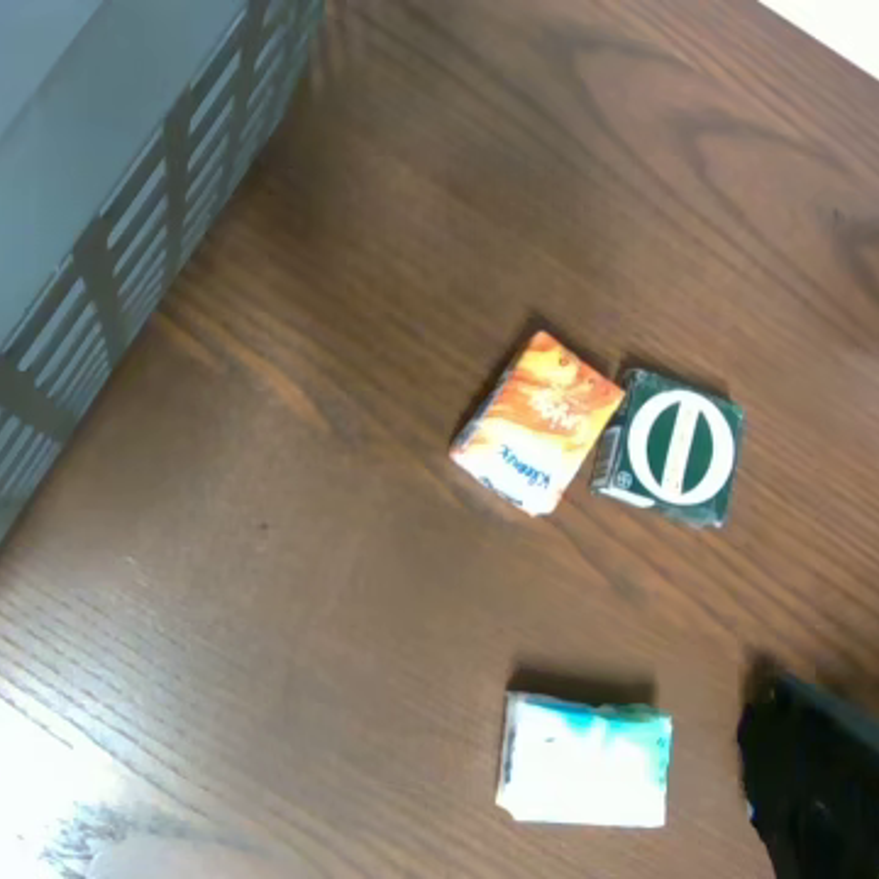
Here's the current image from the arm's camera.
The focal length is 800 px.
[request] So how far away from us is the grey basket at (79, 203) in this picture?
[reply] 17.8 cm
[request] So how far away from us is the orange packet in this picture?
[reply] 36.9 cm
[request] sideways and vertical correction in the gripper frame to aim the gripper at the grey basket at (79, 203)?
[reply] Left: 6.1 cm, then up: 4.2 cm
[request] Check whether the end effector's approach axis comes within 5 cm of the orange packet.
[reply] No
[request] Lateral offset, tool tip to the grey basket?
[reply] Left: 6.1 cm
